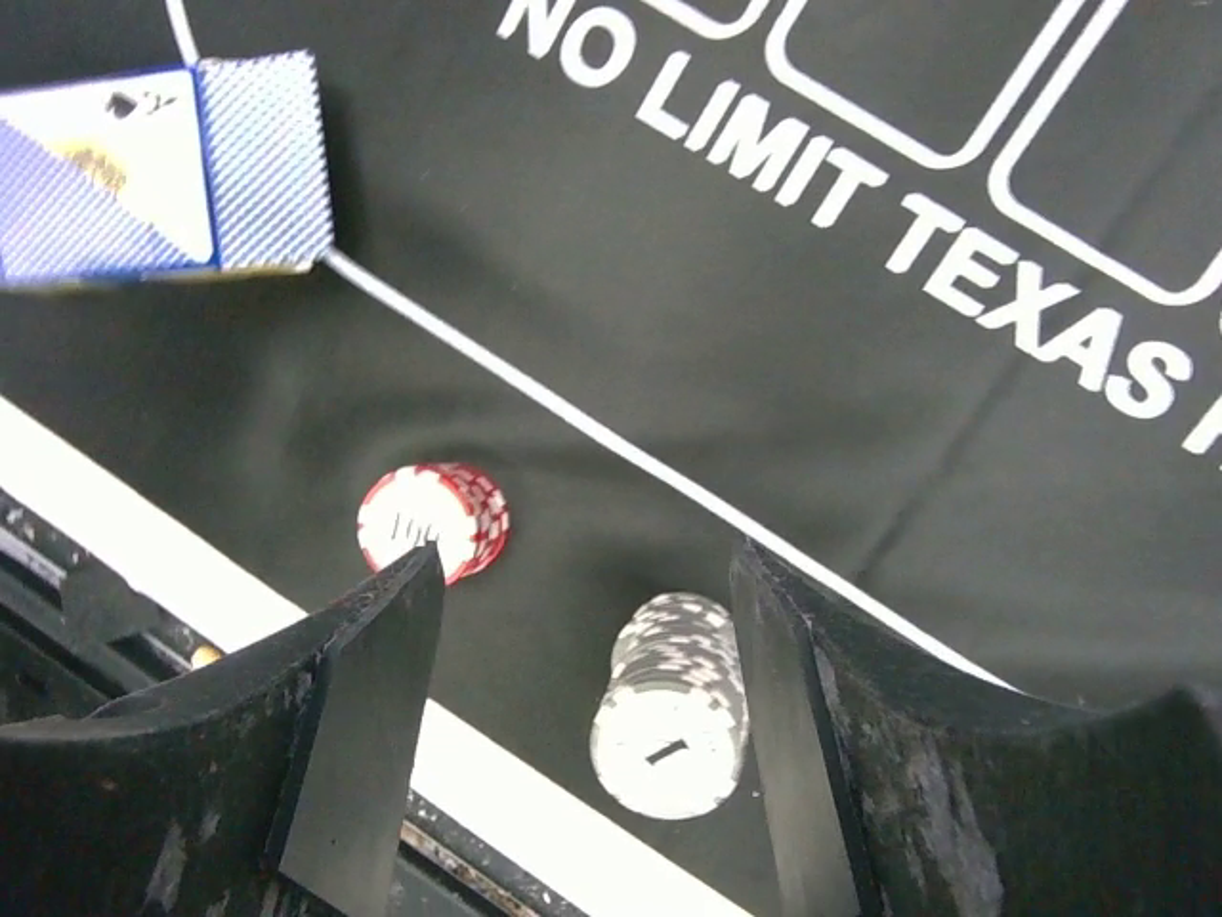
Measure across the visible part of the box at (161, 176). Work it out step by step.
Real span ≈ 6.5 cm
Edge pixels: (155, 74), (167, 278)
Span in the image = √((167 − 155)² + (278 − 74)²) = 204 px
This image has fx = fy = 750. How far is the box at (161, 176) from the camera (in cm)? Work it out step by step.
Distance from the camera = focal length × real span / span in the image = 750 × 6.5 / 204 = 23.9 cm
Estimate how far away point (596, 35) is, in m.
0.237
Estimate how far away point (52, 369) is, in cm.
29.0
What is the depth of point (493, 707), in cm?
28.0
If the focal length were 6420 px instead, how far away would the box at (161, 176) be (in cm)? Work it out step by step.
Distance from the camera = focal length × real span / span in the image = 6420 × 6.5 / 204 = 204.6 cm
